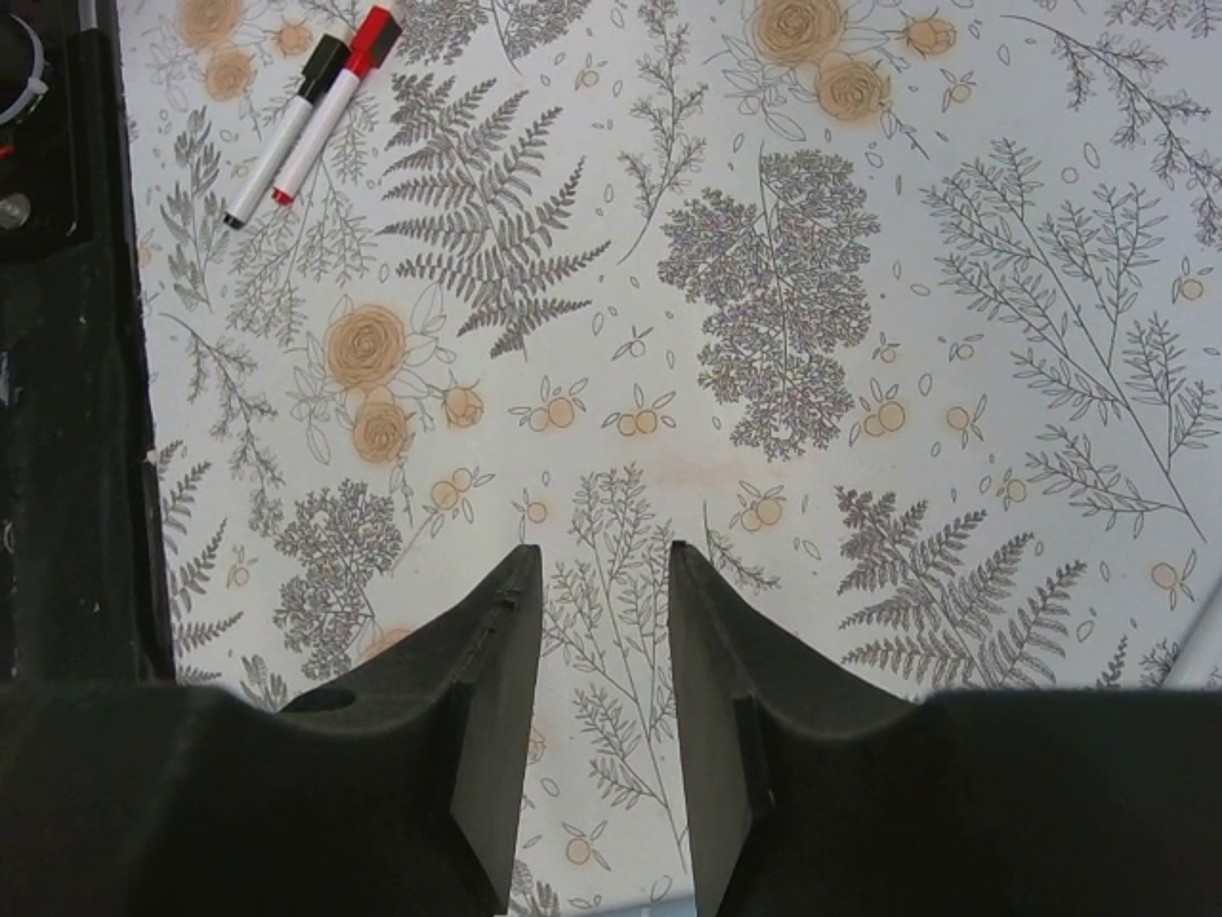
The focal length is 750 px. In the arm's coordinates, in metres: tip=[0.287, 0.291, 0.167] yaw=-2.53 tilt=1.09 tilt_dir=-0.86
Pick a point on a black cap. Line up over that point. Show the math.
Black cap: at (321, 58)
Where the gripper would land: (678, 594)
Error right in the image ≈ -0.166 m
Error up in the image ≈ 0.253 m
Image right, in the arm's axes = (cos(yaw), sin(yaw)) = (cos(-2.53), sin(-2.53)) = (-0.819, -0.574)
Image up, in the arm's axes = (-sin(yaw), cos(yaw)) = (0.574, -0.819)
Move = error right × image right + error up × image up = -0.166 × (-0.819, -0.574) + 0.253 × (0.574, -0.819) = (0.281, -0.112) m
Target = tip + move = (0.287, 0.291) + (0.281, -0.112) = (0.568, 0.179) m
Length of the move = √(0.281² + (-0.112)²) = 0.302 m
Lined up before the move (within 0.02 m)? 0.302 ≥ 0.02, so no
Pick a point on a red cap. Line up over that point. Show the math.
Red cap: at (373, 35)
Where the gripper would land: (678, 594)
Error right in the image ≈ -0.139 m
Error up in the image ≈ 0.260 m
Image right, in the arm's axes = (cos(yaw), sin(yaw)) = (cos(-2.53), sin(-2.53)) = (-0.819, -0.574)
Image up, in the arm's axes = (-sin(yaw), cos(yaw)) = (0.574, -0.819)
Move = error right × image right + error up × image up = -0.139 × (-0.819, -0.574) + 0.260 × (0.574, -0.819) = (0.263, -0.133) m
Target = tip + move = (0.287, 0.291) + (0.263, -0.133) = (0.550, 0.158) m
Length of the move = √(0.263² + (-0.133)²) = 0.295 m
Lined up before the move (within 0.02 m)? 0.295 ≥ 0.02, so no
